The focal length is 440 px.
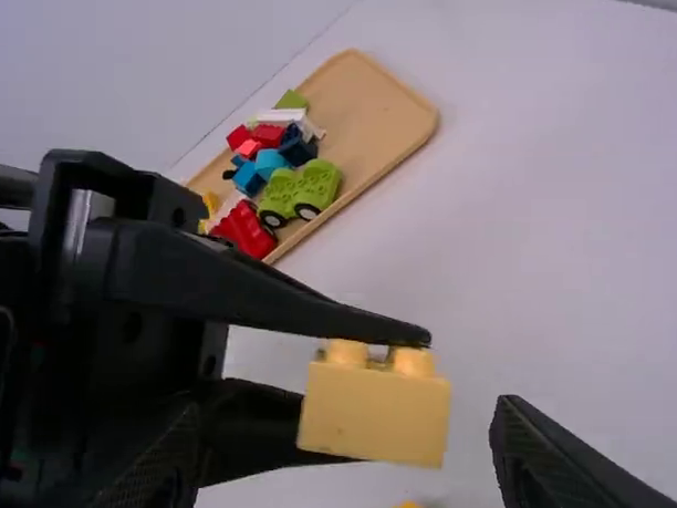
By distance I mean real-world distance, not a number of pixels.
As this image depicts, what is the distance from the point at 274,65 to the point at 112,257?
689 mm

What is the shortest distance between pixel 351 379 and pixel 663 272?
0.785ft

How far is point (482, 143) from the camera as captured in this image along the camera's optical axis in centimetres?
37.9

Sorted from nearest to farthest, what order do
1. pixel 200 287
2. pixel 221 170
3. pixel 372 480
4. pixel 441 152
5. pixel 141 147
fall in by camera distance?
1. pixel 200 287
2. pixel 372 480
3. pixel 441 152
4. pixel 221 170
5. pixel 141 147

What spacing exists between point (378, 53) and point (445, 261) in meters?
0.355

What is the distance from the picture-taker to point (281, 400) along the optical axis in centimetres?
11.8

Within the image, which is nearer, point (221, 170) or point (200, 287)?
point (200, 287)

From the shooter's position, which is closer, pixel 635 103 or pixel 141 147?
pixel 635 103

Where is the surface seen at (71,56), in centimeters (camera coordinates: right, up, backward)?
(-37.5, 27.7, -61.5)

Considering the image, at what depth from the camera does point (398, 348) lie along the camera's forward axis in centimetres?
10.7

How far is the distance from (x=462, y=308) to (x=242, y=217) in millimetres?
267

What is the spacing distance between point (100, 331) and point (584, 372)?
9.62 inches

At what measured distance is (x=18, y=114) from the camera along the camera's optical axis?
63.6 cm

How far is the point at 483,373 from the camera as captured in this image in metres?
0.271

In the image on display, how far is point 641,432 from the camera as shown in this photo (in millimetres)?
212

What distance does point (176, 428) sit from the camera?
8.2 cm

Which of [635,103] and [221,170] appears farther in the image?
[221,170]

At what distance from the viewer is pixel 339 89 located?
56.3 cm

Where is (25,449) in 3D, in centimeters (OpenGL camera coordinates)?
(-7.4, -4.6, -10.2)

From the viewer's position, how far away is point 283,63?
71.7cm

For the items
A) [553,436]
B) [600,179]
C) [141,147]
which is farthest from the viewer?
[141,147]

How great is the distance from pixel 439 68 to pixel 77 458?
484 mm

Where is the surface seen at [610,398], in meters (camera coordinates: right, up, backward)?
(0.146, -0.078, -0.227)
